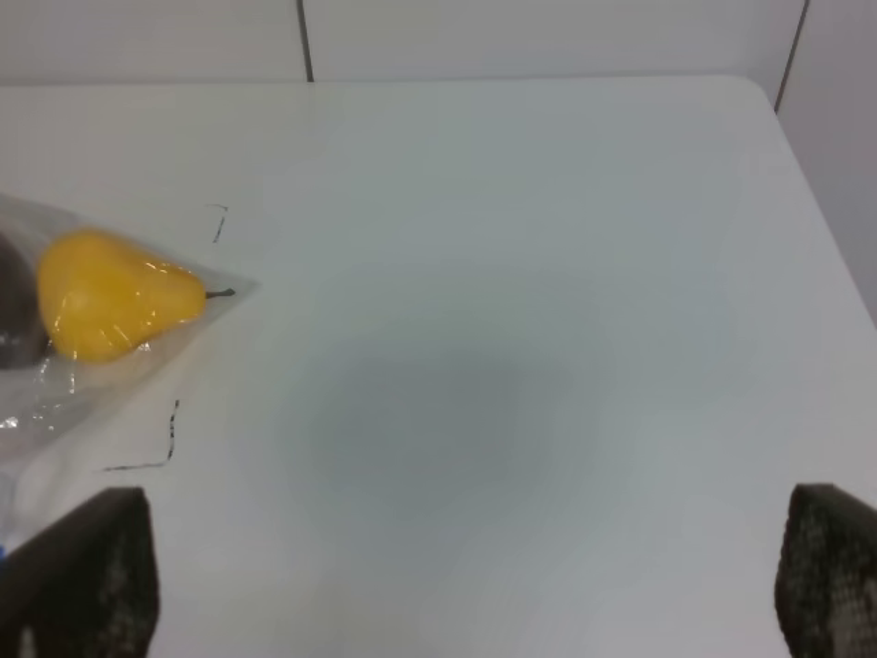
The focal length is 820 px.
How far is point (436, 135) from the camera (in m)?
0.62
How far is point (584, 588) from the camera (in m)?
0.38
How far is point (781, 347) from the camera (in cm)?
46.4
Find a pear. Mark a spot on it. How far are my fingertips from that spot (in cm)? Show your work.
Where the fingertips would meet: pixel (468, 546), depth: about 12.0 cm
Pear: pixel (111, 295), depth: about 46.4 cm
Forward = object depth - fingertip depth = 46.4 - 12.0 = 34.4 cm
Right of the fingertips: about -18.5 cm
Down from the fingertips: about -5.2 cm
Total distance = sqrt(forward^2 + right^2 + down^2) = sqrt(34.4^2 + (-18.5)^2 + (-5.2)^2) = 39.4 cm
